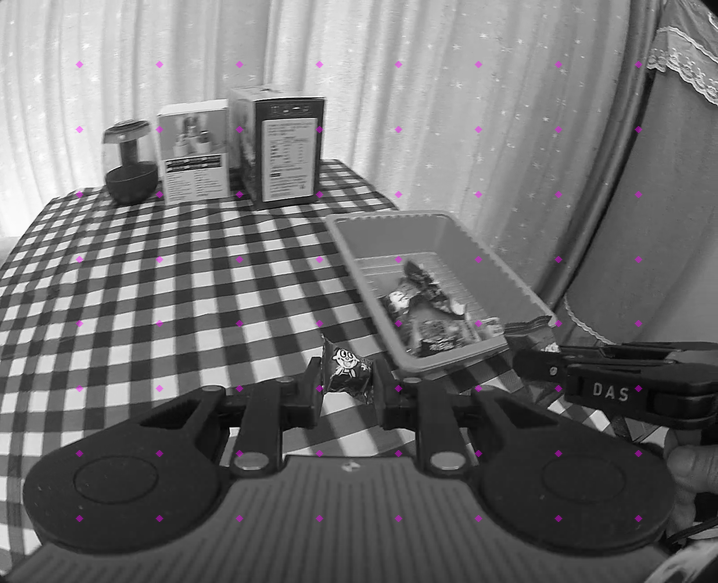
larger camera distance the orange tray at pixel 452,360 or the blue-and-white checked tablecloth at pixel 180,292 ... The blue-and-white checked tablecloth.
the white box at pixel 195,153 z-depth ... 546 millimetres.
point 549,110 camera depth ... 875 millimetres.
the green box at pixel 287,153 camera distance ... 544 millimetres.
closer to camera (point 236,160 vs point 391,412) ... Point 391,412.
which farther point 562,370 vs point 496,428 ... Point 562,370.
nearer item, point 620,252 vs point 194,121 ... Point 194,121.
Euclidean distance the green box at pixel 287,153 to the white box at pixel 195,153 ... 181 millimetres.
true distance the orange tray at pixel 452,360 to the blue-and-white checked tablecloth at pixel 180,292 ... 340 millimetres.
